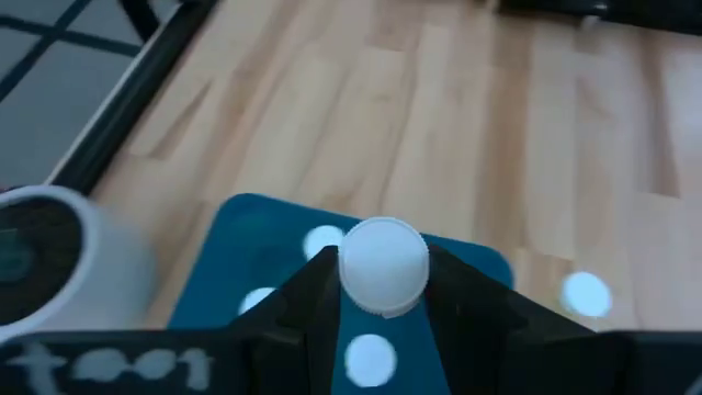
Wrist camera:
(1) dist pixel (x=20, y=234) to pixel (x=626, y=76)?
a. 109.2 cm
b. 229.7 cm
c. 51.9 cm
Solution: c.
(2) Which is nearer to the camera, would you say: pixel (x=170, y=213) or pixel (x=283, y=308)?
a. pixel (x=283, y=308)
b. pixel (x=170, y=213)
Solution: a.
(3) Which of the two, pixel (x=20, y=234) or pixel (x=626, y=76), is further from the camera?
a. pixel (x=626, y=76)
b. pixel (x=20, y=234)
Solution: a.
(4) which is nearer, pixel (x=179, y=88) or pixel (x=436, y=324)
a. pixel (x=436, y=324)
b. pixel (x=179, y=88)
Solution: a.
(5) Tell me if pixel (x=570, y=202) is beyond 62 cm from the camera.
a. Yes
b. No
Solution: b.
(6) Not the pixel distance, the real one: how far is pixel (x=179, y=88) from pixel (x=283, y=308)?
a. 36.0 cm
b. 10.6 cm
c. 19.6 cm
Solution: a.
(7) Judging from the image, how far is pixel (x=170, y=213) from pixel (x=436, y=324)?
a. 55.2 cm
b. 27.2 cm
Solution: b.
